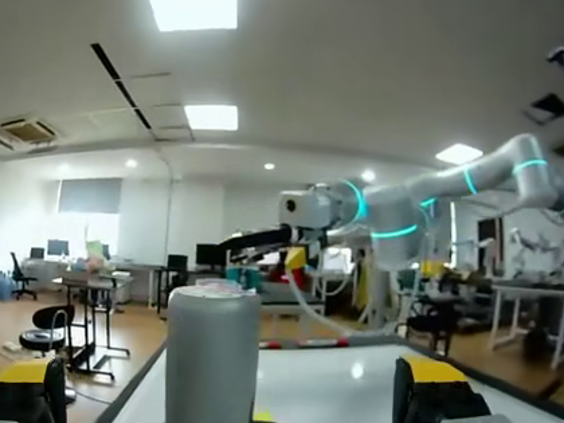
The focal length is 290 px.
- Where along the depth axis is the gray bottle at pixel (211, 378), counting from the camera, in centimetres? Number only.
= 10.9
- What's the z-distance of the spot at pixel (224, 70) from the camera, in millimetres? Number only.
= 2361
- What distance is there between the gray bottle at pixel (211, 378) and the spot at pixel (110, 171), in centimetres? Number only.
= 530.6
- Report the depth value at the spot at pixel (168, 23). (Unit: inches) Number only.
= 62.9
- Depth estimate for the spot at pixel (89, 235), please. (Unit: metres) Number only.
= 4.219
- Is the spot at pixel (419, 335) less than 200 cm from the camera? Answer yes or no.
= No.
